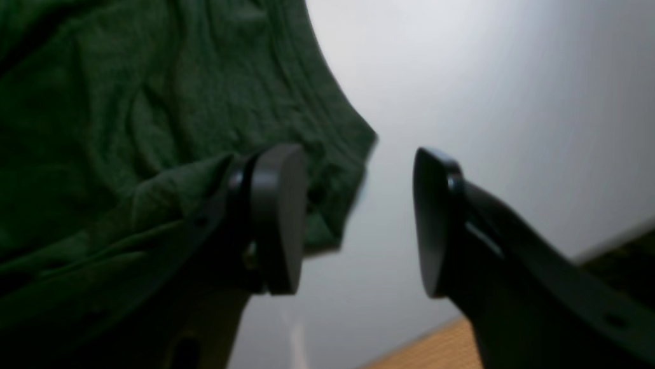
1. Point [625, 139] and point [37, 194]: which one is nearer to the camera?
point [625, 139]
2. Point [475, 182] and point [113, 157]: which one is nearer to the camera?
point [475, 182]
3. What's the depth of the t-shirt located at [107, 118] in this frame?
290 mm
